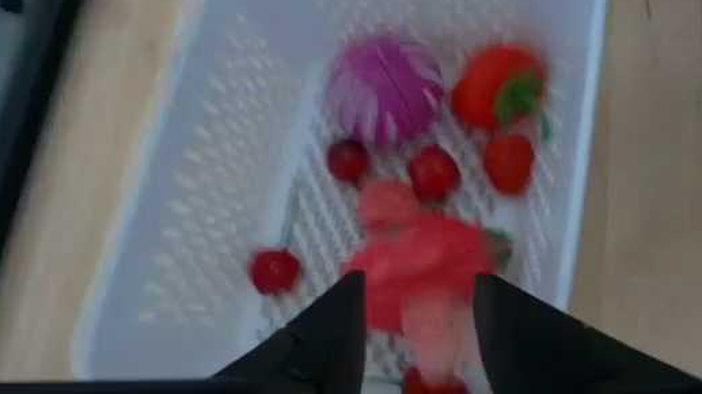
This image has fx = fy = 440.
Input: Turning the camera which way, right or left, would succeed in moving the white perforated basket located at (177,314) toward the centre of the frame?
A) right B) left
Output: B)
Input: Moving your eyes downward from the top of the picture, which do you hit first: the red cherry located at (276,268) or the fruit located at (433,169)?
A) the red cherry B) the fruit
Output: B)
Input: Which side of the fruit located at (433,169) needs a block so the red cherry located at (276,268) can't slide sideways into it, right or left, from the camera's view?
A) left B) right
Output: A)
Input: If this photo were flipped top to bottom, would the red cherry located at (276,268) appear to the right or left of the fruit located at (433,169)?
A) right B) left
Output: B)
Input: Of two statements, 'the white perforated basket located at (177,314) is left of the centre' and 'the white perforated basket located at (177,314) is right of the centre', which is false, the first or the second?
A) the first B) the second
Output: B)
